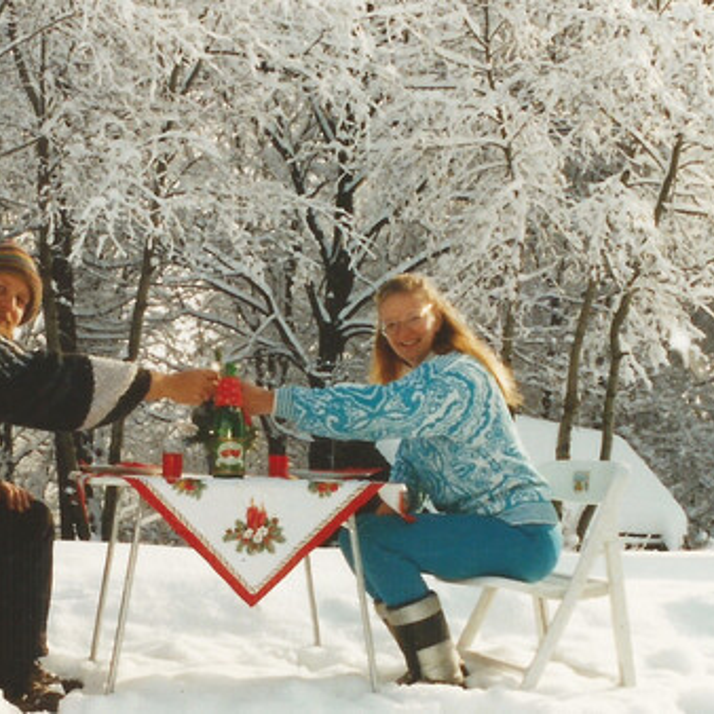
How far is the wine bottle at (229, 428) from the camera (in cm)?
360.7
